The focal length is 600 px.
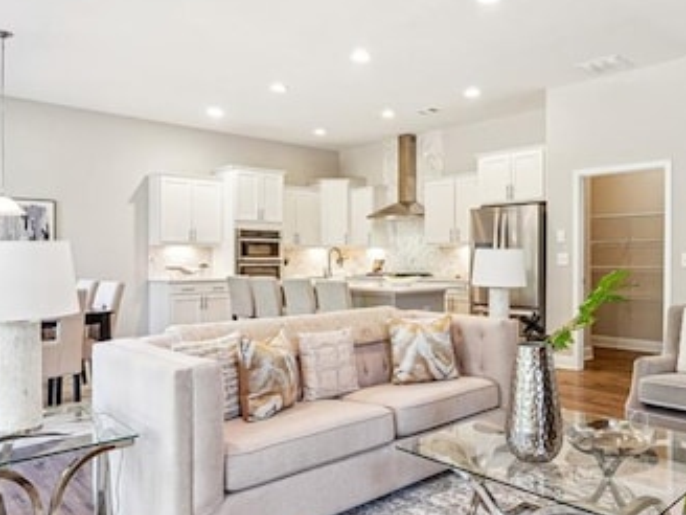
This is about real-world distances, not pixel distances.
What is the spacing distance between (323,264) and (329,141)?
1.97m

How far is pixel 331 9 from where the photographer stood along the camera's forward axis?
175 inches

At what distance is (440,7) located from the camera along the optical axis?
4353mm

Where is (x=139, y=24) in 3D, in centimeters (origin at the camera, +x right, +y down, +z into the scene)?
(-156, -179, 482)

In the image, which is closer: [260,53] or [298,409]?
[298,409]

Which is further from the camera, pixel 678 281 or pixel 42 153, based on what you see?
pixel 42 153

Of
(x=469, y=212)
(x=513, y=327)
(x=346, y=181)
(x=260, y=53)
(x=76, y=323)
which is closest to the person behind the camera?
(x=513, y=327)

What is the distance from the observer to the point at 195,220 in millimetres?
8096

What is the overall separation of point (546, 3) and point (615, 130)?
84.6 inches

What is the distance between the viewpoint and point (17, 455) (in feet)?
6.46

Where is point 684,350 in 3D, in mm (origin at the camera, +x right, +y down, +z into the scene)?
(2073, 566, 3460)

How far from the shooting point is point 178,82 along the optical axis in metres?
6.39

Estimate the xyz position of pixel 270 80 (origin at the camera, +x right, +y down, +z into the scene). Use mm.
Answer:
(-714, -1793, 6255)

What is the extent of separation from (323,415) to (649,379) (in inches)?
77.3

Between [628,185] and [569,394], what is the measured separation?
4003 millimetres

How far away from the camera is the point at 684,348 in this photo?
347 centimetres

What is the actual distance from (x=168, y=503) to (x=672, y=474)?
5.75 ft

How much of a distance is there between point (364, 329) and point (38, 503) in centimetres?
191

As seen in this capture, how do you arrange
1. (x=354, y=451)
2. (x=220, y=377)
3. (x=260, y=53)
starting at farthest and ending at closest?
(x=260, y=53) > (x=354, y=451) > (x=220, y=377)

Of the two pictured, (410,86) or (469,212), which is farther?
(469,212)

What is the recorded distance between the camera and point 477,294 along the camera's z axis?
711cm

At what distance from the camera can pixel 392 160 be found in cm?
921

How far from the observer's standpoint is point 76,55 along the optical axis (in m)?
5.58
